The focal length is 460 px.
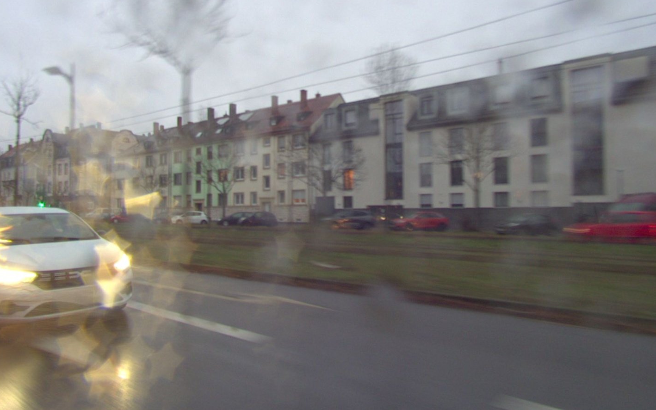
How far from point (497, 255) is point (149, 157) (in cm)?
6613

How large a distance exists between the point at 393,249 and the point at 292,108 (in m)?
45.8

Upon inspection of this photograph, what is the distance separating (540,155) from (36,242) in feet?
123

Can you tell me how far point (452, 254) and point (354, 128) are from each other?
3628 cm

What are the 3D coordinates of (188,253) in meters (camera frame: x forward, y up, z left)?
(12.35, -1.29, 3.76)

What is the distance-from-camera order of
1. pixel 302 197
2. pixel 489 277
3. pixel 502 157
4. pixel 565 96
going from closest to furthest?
pixel 489 277 → pixel 565 96 → pixel 502 157 → pixel 302 197

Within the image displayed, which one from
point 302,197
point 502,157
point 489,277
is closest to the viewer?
point 489,277

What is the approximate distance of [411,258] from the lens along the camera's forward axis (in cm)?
1104

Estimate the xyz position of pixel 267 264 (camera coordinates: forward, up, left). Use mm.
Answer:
(10050, -1265, 1332)

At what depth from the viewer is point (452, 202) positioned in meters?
41.4

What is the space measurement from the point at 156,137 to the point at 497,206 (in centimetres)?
5726

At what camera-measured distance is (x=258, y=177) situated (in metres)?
55.8

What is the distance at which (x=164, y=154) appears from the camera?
67.7m

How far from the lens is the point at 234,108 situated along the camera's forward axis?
64.3 meters

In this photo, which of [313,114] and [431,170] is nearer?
[431,170]

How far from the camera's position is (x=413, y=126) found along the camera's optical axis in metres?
43.1

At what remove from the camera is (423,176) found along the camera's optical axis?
4335 centimetres

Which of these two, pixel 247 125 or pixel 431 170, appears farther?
pixel 247 125

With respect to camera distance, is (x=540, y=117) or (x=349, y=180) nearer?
(x=540, y=117)

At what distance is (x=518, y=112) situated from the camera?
3766 centimetres

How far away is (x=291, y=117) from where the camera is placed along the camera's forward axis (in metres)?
55.9

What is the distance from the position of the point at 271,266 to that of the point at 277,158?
4517 cm

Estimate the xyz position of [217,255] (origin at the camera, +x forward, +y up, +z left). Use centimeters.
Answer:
(1208, -129, 291)
